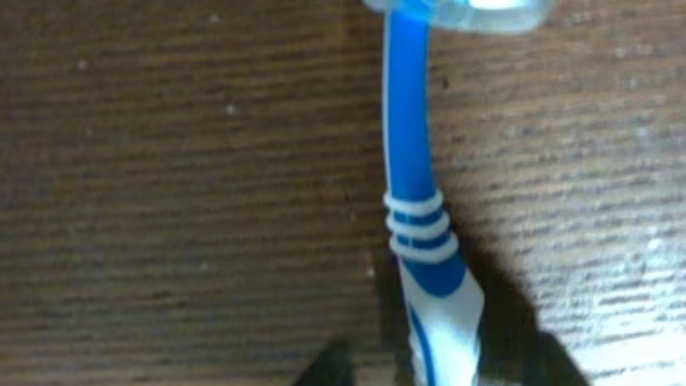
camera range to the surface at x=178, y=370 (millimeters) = 104
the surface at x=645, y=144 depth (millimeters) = 86
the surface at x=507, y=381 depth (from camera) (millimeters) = 100
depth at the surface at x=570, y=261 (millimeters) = 93
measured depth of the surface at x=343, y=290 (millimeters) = 97
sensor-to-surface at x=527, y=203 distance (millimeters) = 90
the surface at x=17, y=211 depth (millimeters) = 97
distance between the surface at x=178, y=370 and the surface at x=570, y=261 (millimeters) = 67
